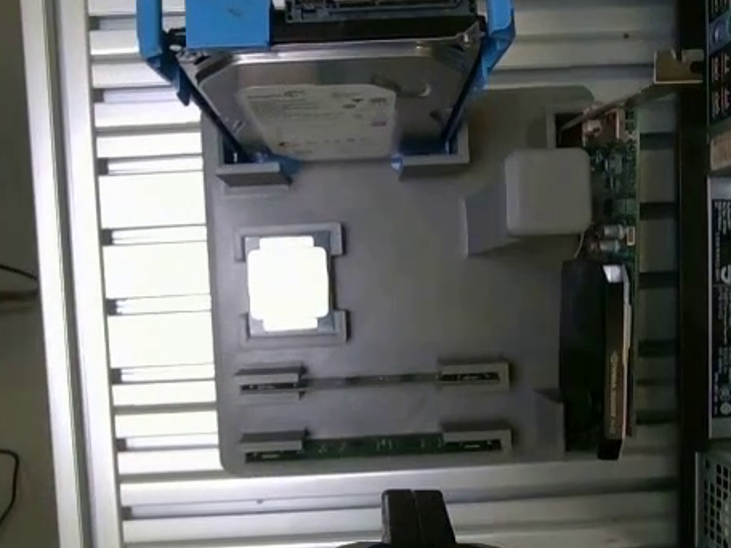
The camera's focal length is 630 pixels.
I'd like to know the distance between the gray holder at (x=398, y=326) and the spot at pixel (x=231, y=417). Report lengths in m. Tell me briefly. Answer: I'd say 0.11m.
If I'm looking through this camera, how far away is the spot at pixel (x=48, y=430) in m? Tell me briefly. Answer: Somewhere near 1.20m.
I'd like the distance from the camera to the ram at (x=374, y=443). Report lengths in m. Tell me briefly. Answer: The ram at (x=374, y=443) sits about 0.35m away.
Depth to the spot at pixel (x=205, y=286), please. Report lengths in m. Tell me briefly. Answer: Depth: 0.36m.
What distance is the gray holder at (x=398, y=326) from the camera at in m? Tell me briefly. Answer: 0.35m or so.
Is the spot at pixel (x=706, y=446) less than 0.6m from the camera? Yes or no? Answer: yes
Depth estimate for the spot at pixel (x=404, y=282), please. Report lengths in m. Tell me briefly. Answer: Around 0.35m.
